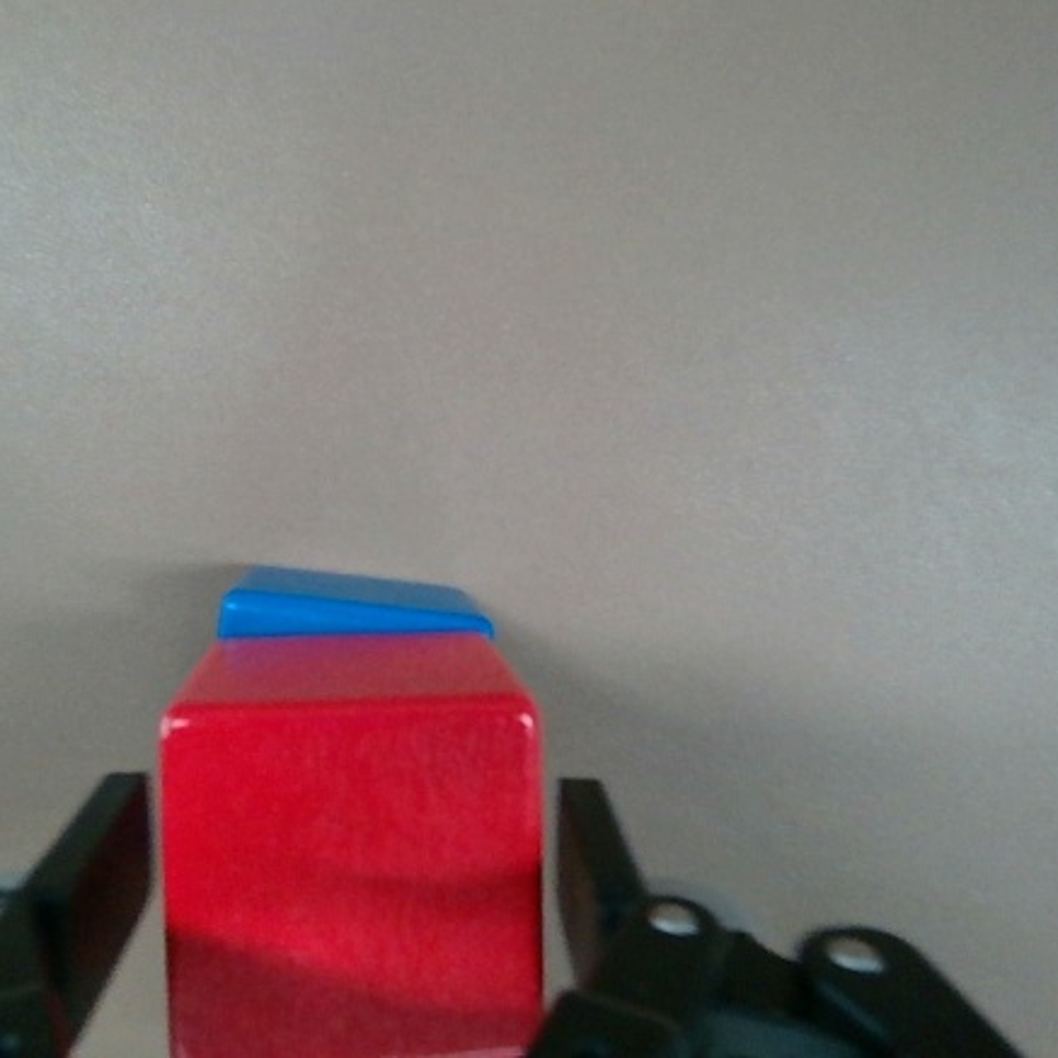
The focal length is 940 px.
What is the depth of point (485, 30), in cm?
21.5
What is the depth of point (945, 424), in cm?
22.5
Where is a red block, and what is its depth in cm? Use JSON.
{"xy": [349, 826], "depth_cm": 12.2}
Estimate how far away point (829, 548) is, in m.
0.223
